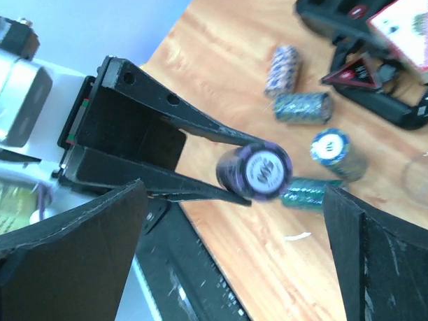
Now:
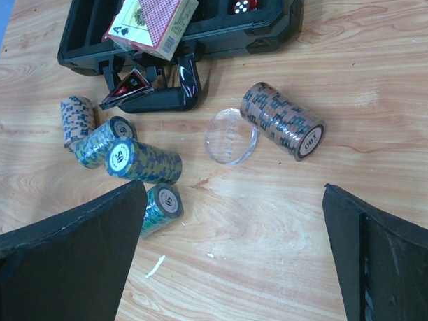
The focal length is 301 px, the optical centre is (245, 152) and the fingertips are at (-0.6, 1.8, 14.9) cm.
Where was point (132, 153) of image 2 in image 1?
[344, 151]
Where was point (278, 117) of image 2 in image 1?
out of view
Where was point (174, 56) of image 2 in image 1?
out of view
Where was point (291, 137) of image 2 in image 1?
out of view
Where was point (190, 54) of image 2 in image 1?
out of view
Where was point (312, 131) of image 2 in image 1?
out of view
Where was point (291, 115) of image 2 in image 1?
out of view
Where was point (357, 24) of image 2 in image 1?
out of view
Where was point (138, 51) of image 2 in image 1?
[390, 54]
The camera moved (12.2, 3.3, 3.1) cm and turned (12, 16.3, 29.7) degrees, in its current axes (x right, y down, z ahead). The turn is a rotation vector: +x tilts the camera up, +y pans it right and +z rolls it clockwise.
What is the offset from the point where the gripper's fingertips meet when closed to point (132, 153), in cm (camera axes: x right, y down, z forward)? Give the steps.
Same point in image 1: (344, 151)
Lens distortion: small
With the camera's turn undone = (344, 151) rotated by (-12, -16.3, -29.7) degrees = (262, 185)
Disparity in x = 262 - 132 = 130 px
Pixels from centre = 262 - 245 = 17 px
Depth = (focal length · move right - pixels from centre · move ahead) / disparity = (301 · 12.2 - 17 · 3.1) / 130 = (3672.2 - 52.7) / 130 = 3619.5 / 130 = 27.8 cm
Right of the camera = (x - centre x) · depth / focal length = (132 - 245) · 27.8 / 301 = -10.4 cm
Down from the camera = (y - centre y) · depth / focal length = (153 - 152) · 27.8 / 301 = 0.1 cm
Offset = (right, down, depth) - fingertips = (-10.4, 0.1, 27.8) - (-0.6, 1.8, 14.9) = (-9.8, -1.7, 12.9) cm
Would closing now pinch that exact spot? no
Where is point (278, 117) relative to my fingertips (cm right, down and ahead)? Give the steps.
Same point in image 1: out of view, so can't triangulate
Depth by eye ≈ 24.3 cm
Right of the camera = (x - centre x) · depth / focal length = (278 - 245) · 24.3 / 301 = 2.7 cm
Down from the camera = (y - centre y) · depth / focal length = (117 - 152) · 24.3 / 301 = -2.8 cm
Offset = (right, down, depth) - fingertips = (2.7, -2.8, 24.3) - (-0.6, 1.8, 14.9) = (3.3, -4.6, 9.4) cm
Would closing now pinch that exact spot? no
